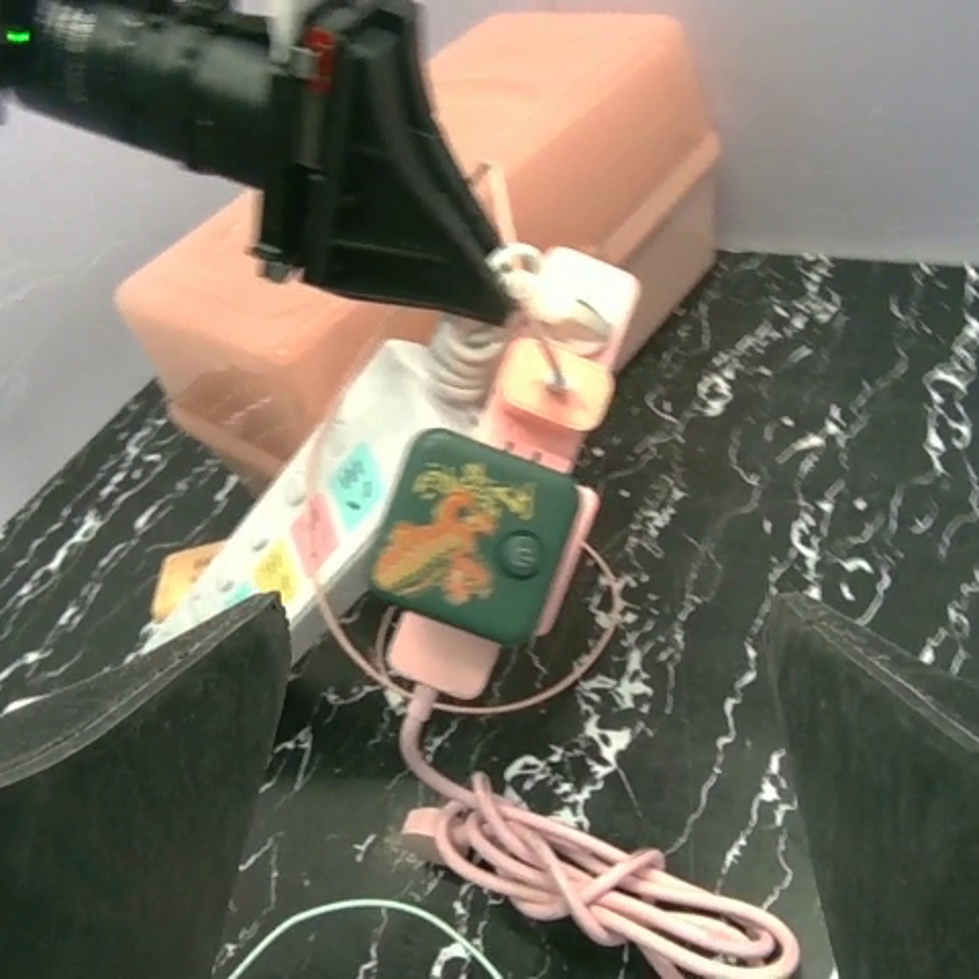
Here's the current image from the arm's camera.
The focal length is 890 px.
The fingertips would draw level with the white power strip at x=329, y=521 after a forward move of 18.9 centimetres.
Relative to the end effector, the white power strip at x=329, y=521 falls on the left.
